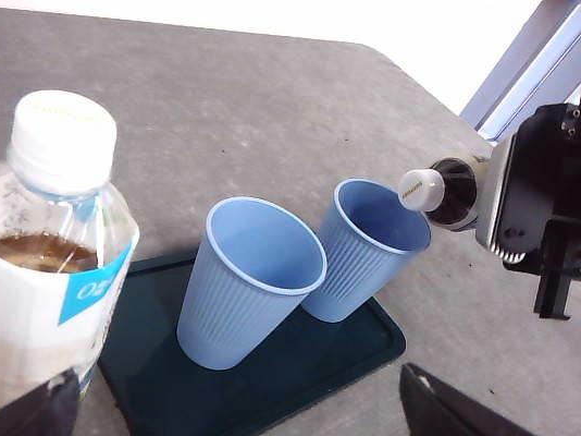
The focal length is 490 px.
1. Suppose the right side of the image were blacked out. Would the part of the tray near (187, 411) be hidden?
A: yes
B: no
B
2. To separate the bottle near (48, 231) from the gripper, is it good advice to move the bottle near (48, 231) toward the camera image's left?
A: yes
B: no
A
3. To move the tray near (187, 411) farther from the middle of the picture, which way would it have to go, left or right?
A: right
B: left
B
